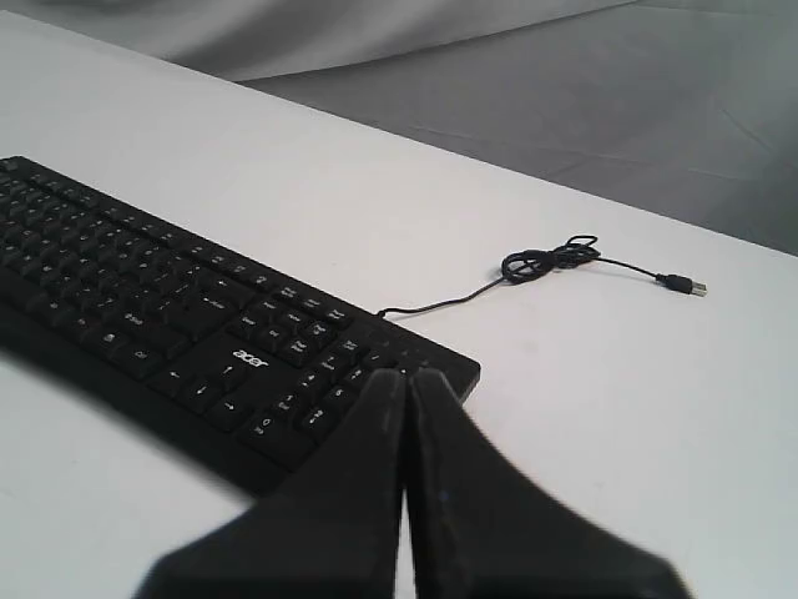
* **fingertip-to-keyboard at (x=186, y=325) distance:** 278 mm
